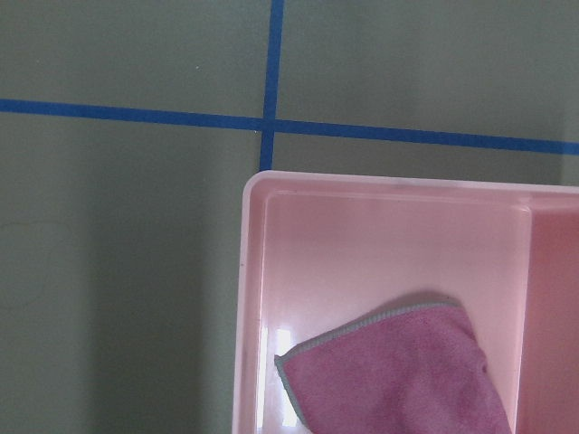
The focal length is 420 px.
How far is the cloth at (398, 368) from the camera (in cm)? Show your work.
True span ≈ 16.1 cm
Edges: (278, 368), (485, 368)
Span in the image = 485 − 278 = 207 px
Depth = focal length × true span ÷ span in the image = 420 × 16.1 ÷ 207 = 32.7 cm
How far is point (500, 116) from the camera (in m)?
0.345
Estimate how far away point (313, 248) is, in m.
0.343
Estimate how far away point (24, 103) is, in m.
0.331
